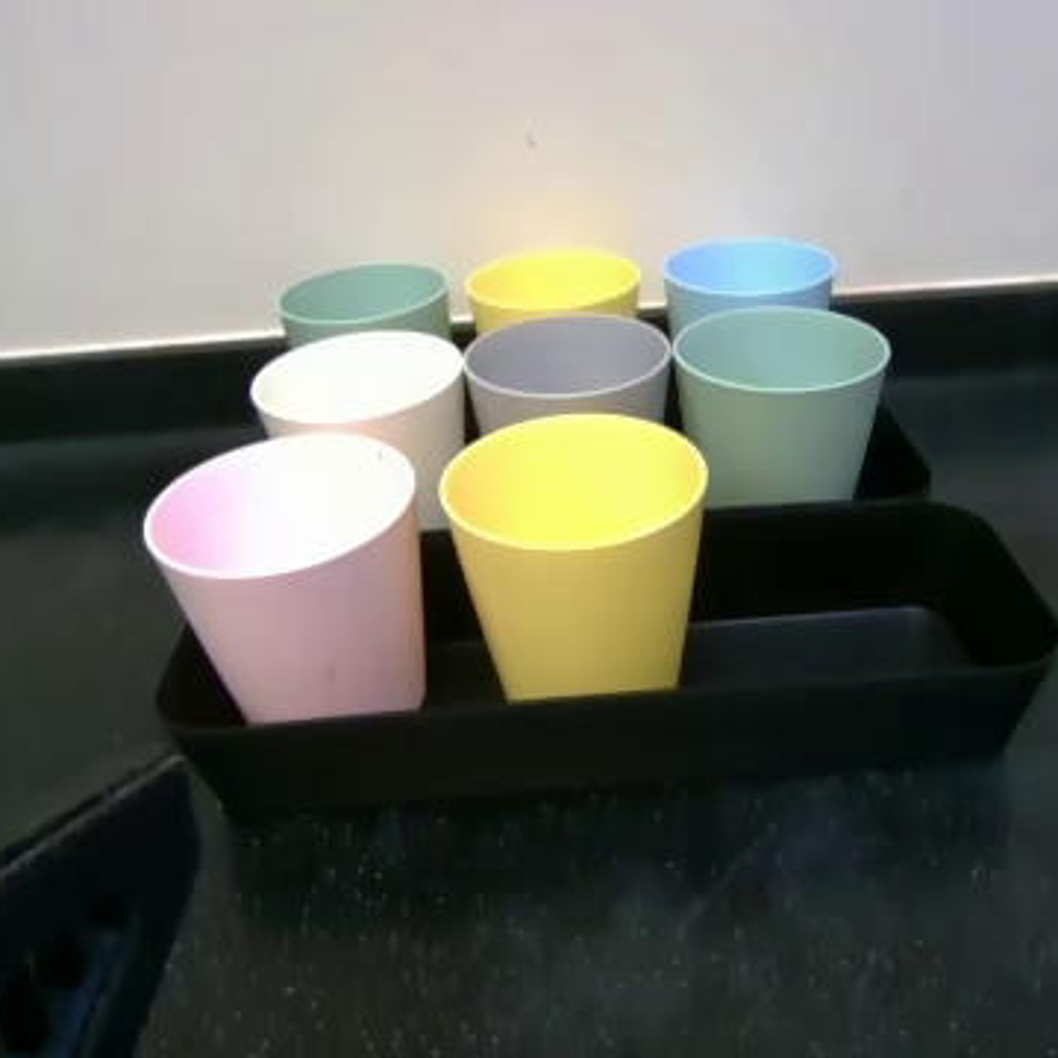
Let's figure out how wide the pink cup at [280, 524] is.
Answer:
6.4cm
check: width of the yellow cup at [574, 486] < 12cm? (Y/N)
Answer:
Y
Find the real distance, not the image one, between the yellow cup at [574, 486] and the pink cup at [280, 524].
Answer:
9.0cm
